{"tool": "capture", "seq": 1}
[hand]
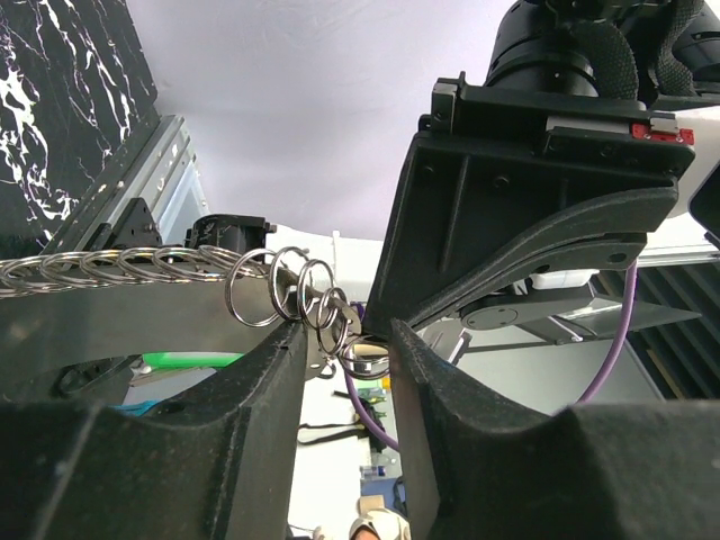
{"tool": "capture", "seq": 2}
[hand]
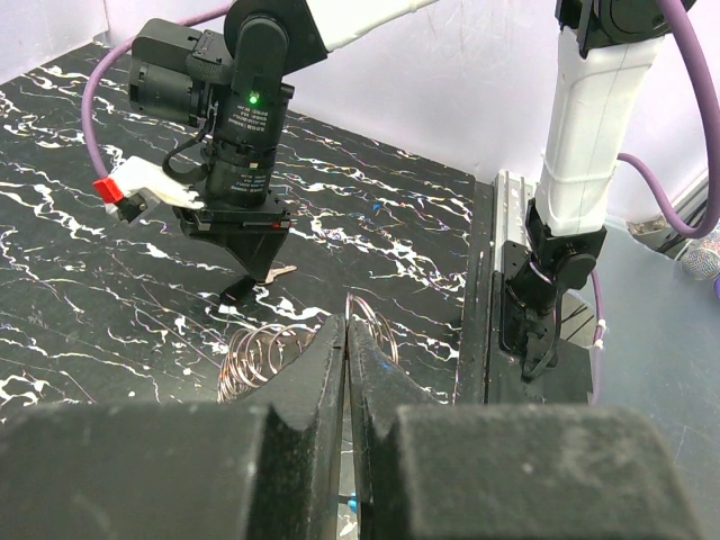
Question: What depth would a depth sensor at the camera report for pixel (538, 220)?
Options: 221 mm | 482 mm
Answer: 482 mm

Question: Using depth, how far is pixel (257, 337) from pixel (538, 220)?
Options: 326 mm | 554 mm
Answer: 326 mm

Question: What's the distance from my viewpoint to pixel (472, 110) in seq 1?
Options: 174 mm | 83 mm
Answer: 174 mm

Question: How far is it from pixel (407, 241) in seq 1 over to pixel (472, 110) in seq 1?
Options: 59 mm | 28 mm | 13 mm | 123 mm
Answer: 59 mm

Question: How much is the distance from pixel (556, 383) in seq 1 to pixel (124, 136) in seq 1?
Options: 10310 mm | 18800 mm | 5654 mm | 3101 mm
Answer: 3101 mm

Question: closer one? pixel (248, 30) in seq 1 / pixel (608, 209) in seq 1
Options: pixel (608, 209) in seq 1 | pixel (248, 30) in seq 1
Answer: pixel (608, 209) in seq 1

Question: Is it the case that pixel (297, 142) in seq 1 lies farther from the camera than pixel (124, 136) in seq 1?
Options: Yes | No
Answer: Yes

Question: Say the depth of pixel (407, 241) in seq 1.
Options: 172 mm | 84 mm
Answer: 172 mm

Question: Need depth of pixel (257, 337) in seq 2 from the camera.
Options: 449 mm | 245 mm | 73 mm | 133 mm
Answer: 449 mm

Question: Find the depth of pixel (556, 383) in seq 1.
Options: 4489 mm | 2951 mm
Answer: 2951 mm

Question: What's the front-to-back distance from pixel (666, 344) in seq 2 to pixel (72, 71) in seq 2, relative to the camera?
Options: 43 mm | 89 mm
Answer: 89 mm

